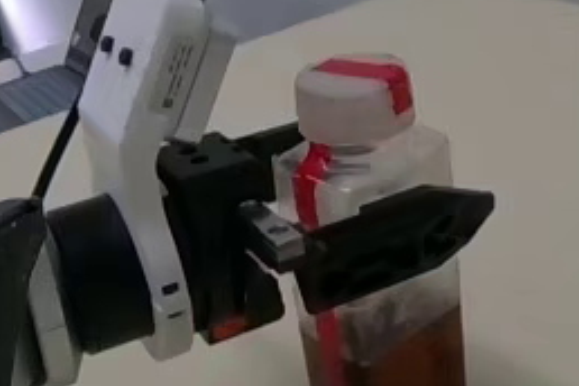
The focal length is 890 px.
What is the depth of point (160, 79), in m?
0.262
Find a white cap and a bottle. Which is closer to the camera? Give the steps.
White cap: pixel (355, 97), depth ≈ 27.7 cm
Bottle: pixel (384, 355), depth ≈ 30.7 cm
Comparison: 27.7 < 30.7
Closer to the camera: white cap
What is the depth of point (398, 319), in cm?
30.3
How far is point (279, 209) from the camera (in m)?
0.305
